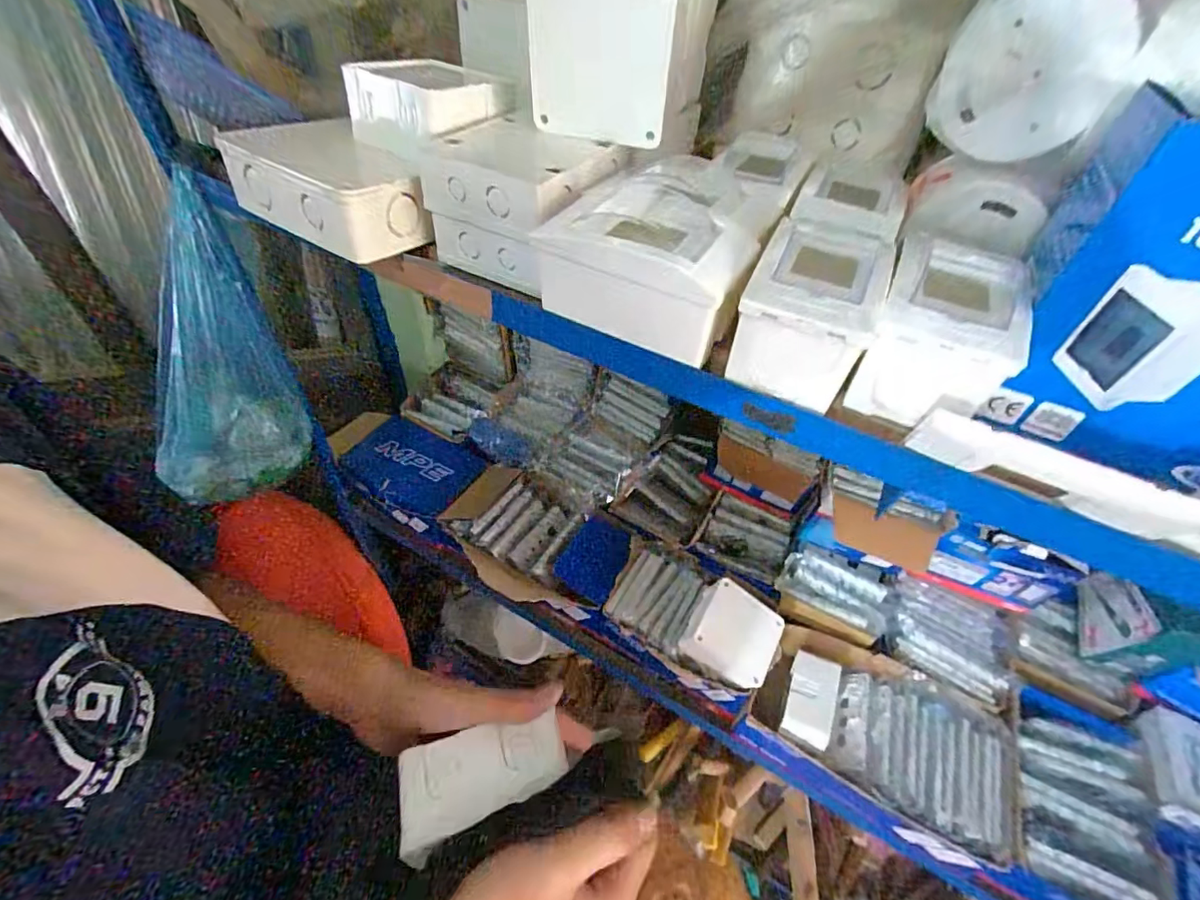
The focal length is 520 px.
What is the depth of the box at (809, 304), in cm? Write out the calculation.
Edge pixels: (839, 227), (779, 399)
True size ≈ 11.2 cm
Size in the image = √((839 − 779)² + (399 − 227)²) = 182 px
Depth = focal length × true size ÷ size in the image = 520 × 11.2 ÷ 182 = 32.0 cm
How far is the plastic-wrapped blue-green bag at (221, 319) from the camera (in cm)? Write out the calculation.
Edge pixels: (191, 172), (187, 501)
True size ≈ 38.5 cm
Size in the image = √((191 − 187)² + (501 − 172)²) = 329 px
Depth = focal length × true size ÷ size in the image = 520 × 38.5 ÷ 329 = 60.9 cm
